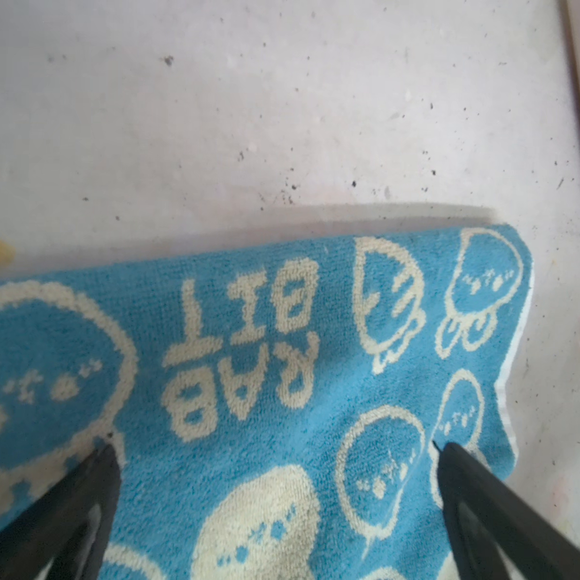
(1) Which ways, and how much each, should the gripper shift so its fingertips land on the lettered towel seen at (270,375)?
Solution: Left by 0.2 cm, then up by 0.8 cm, then forward by 2.8 cm
